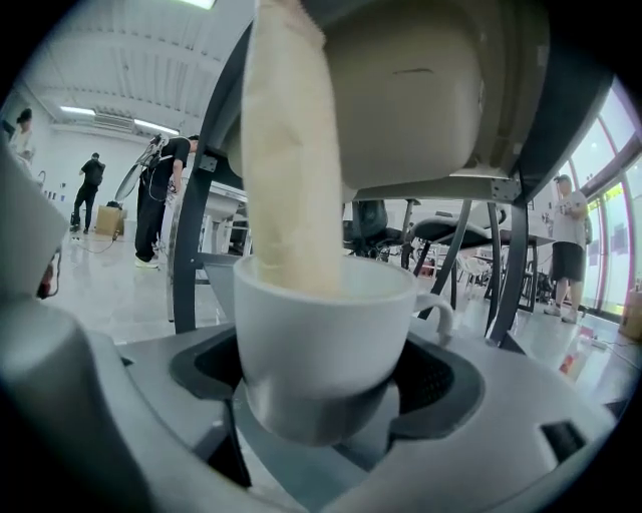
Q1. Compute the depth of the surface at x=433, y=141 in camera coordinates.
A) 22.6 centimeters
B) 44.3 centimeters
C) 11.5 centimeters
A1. C) 11.5 centimeters

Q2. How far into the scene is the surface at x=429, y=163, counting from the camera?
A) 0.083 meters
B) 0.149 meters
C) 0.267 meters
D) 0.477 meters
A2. B) 0.149 meters

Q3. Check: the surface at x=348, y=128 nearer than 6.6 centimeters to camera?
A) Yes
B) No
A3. B) No

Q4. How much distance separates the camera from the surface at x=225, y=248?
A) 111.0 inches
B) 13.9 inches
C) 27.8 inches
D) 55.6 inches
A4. D) 55.6 inches

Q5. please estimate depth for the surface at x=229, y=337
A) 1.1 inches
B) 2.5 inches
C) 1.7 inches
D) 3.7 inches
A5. B) 2.5 inches

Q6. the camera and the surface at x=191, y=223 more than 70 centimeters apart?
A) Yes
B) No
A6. B) No

